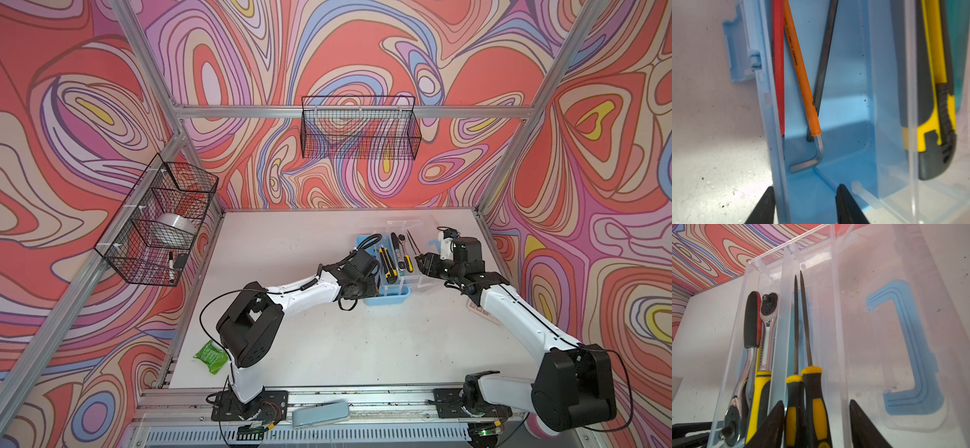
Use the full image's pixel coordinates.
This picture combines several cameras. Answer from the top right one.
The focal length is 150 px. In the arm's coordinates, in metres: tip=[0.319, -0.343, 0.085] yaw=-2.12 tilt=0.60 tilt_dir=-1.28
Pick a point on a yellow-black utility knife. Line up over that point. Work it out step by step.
Yellow-black utility knife: pixel (935, 95)
Going straight down, the gripper lands at: (775, 159)
Gap right in the picture ~ 0.061 m
Gap up in the picture ~ 0.060 m
Picture right, in the arm's axes = (cos(yaw), sin(yaw)) = (cos(-2.12), sin(-2.12)) = (-0.522, -0.853)
Picture up, in the arm's axes = (-sin(yaw), cos(yaw)) = (0.853, -0.522)
Move = gap right * picture right + gap up * picture up = 0.061 * (-0.522, -0.853) + 0.060 * (0.853, -0.522) = (0.019, -0.083) m
Goal = tip + move = (0.319, -0.343) + (0.019, -0.083) = (0.338, -0.426) m
Distance to move = sqrt(0.019**2 + (-0.083)**2) = 0.085 m
Lined up before moving (within 0.02 m)? 0.085 >= 0.02, so no
